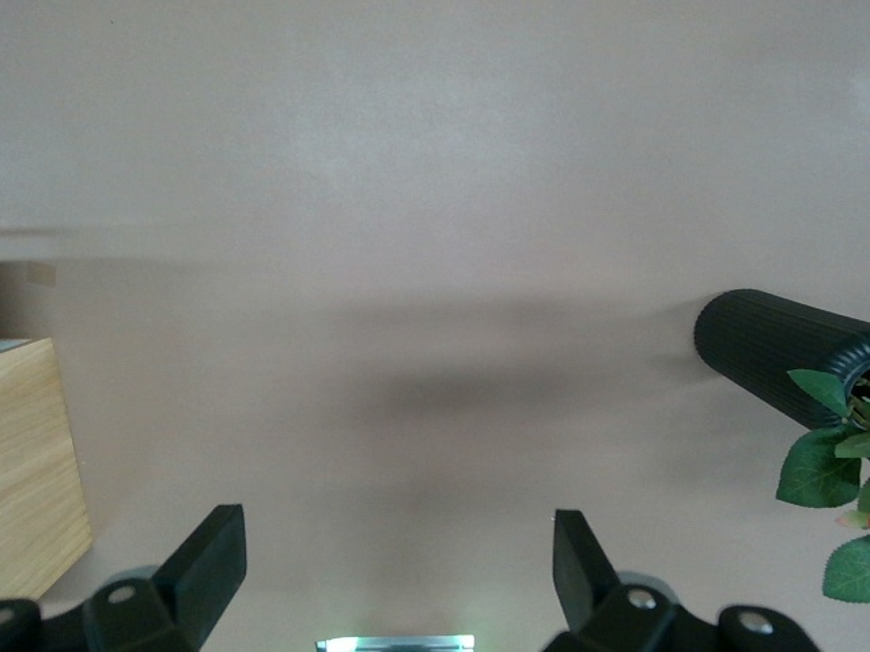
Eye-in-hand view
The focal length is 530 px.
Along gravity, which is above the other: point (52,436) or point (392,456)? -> point (52,436)
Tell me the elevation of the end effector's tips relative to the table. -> 397 mm
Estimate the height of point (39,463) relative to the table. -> 64 mm
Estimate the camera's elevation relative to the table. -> 543 mm
